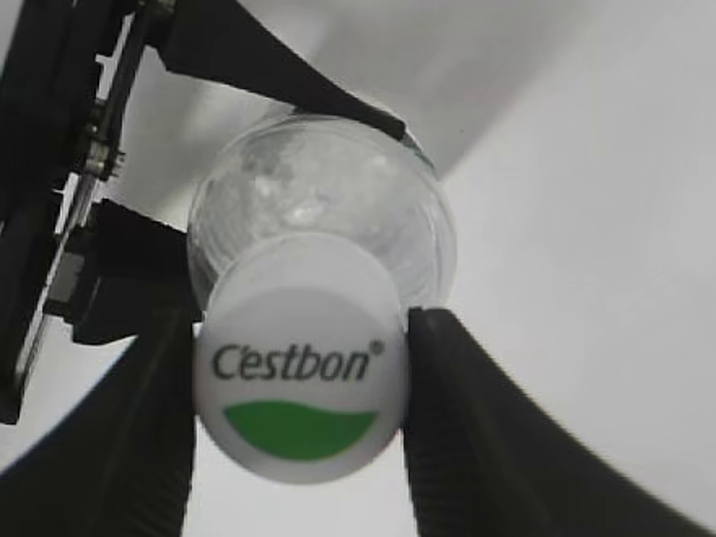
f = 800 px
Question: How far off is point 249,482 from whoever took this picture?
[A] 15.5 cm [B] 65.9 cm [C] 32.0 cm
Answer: C

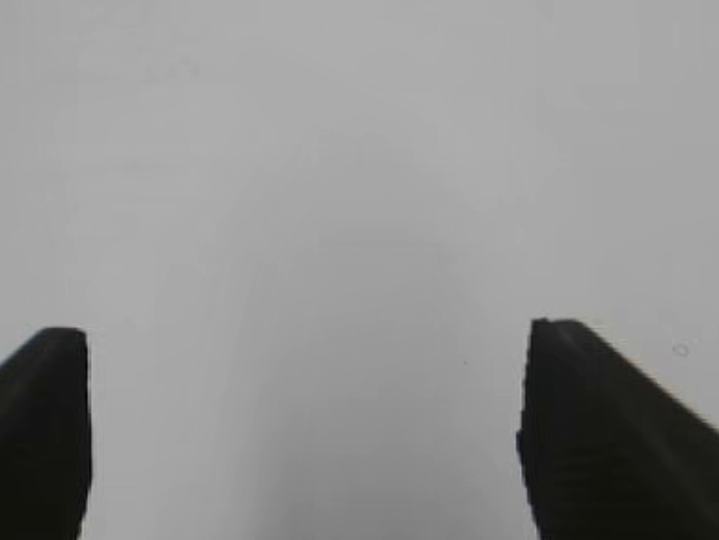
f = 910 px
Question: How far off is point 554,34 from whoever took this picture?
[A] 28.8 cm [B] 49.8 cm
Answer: B

